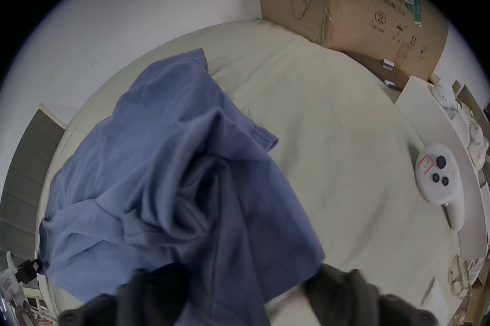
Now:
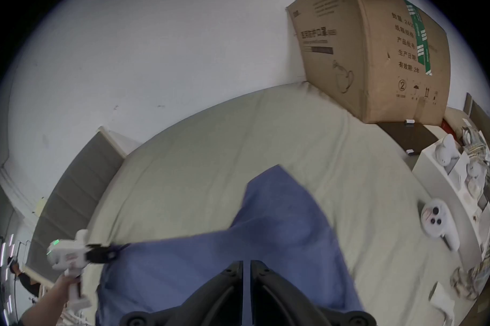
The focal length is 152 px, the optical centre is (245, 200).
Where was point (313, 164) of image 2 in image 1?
[227, 77]
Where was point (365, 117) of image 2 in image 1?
[325, 40]
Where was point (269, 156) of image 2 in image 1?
hidden
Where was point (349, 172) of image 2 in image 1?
[287, 82]
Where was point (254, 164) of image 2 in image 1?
hidden
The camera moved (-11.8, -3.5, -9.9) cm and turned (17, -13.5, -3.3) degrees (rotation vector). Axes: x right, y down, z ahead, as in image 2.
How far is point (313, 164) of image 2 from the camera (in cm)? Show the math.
Same point in image 1: (227, 77)
Lens distortion: too large to triangulate
Depth by eye ~ 30.1 cm
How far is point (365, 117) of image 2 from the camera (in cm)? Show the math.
Same point in image 1: (325, 40)
Lens distortion: too large to triangulate
Depth by eye ~ 32.0 cm
